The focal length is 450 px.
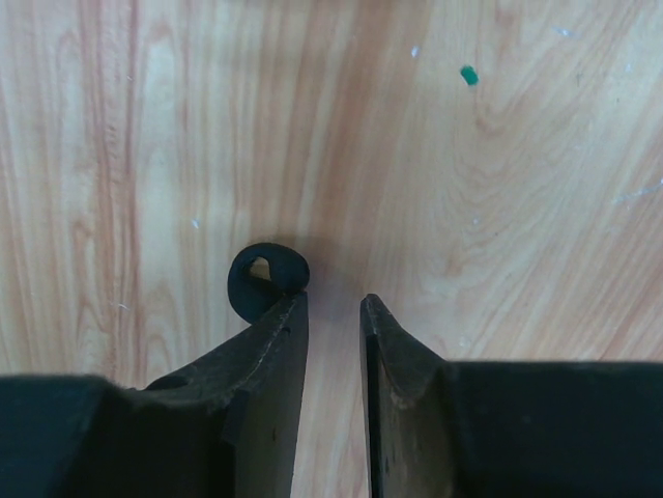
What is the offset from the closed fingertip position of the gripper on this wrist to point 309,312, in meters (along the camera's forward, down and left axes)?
(0.006, 0.005, 0.008)

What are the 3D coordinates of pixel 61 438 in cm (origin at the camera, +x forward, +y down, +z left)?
(3.3, 1.4, 2.0)

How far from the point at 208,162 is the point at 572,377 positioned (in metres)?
0.112

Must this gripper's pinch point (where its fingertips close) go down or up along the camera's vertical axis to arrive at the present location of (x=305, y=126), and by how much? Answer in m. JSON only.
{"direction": "up", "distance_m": 0.051}

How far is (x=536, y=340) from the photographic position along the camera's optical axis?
0.567ft

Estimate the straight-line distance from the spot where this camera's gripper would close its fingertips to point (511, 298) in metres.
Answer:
0.067

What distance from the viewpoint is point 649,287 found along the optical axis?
0.540ft

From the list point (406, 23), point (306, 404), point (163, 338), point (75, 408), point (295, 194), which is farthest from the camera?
point (306, 404)

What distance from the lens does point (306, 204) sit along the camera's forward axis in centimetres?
13.5

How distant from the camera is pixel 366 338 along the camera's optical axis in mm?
107

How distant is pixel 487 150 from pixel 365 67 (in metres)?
0.045

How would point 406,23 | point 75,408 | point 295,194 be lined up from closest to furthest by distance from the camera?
point 75,408
point 406,23
point 295,194

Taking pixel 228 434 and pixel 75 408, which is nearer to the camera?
pixel 75 408

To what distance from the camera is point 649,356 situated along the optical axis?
0.184 metres

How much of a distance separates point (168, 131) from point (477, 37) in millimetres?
86

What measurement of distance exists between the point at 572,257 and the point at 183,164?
0.435 feet

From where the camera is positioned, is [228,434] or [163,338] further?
[163,338]

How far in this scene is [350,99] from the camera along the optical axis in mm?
120

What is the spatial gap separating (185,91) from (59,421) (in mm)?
100

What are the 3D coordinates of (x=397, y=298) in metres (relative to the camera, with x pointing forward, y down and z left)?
(0.155, 0.017, -0.023)

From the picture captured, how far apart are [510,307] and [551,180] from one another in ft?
0.165

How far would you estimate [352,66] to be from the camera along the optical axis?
11.6 cm

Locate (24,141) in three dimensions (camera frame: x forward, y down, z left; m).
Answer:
(0.118, -0.028, 0.080)

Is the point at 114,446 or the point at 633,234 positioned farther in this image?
the point at 633,234

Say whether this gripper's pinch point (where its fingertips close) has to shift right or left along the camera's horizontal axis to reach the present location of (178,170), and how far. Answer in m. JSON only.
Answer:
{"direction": "left", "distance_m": 0.043}

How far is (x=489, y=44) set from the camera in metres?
0.116

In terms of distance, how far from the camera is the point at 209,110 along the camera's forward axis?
11.8cm
